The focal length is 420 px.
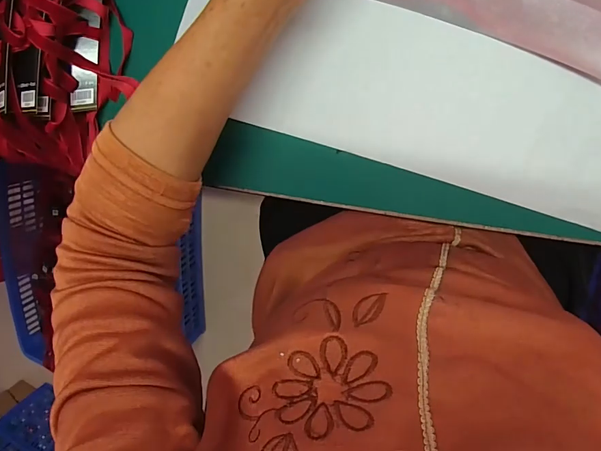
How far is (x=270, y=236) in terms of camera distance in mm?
532

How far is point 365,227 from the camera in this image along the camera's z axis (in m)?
0.389

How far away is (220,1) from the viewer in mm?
202

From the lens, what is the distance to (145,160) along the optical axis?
21.7cm

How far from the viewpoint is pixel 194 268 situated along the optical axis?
4.048 feet

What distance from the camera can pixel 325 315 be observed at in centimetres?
22.0

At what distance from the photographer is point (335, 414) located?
174 mm

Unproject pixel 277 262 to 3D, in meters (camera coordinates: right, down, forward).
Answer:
(-0.023, 0.036, 0.410)

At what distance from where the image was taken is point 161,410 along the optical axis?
0.181 m

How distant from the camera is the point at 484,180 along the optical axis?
0.877 feet
